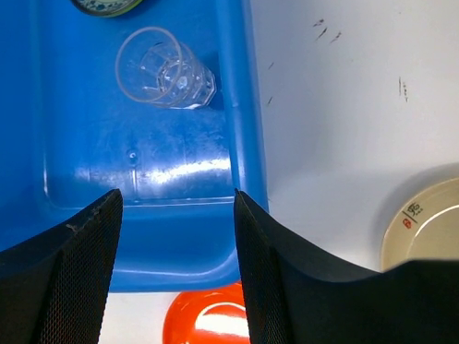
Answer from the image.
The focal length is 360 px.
**As the picture shows it, must the cream plate near (436, 225) be moved right or left so that it lines up with the unmoving gripper?**
left

**Judging by the photo, is the orange plate near (206, 326) more to the left or more to the right than the cream plate near (436, 225)?**
left

**If the gripper moves 14 cm forward, will its fingertips undershoot the cream plate near (436, 225)?**
no

**quick one: in the image, would the orange plate near (206, 326) go down or up to get to the cream plate near (436, 225)?**
up

